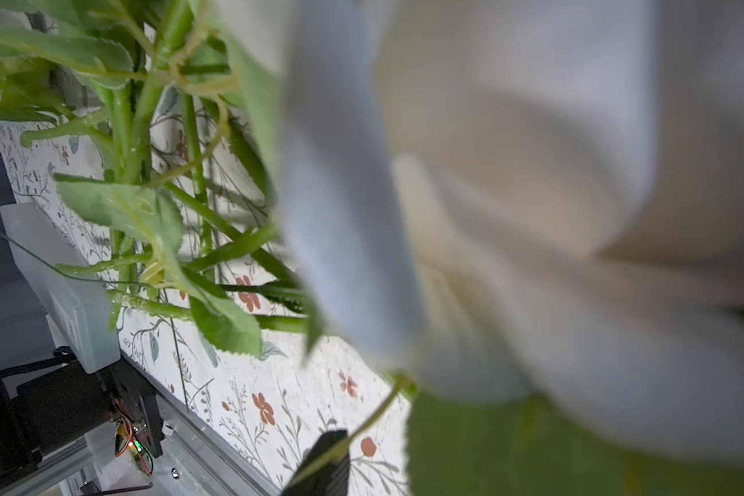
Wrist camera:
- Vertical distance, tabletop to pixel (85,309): 1.7 cm
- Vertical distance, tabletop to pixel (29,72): 1.7 cm
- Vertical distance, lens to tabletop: 8.9 cm
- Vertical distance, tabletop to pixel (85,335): 2.1 cm
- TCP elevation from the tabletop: 2.7 cm
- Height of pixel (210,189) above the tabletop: 0.0 cm
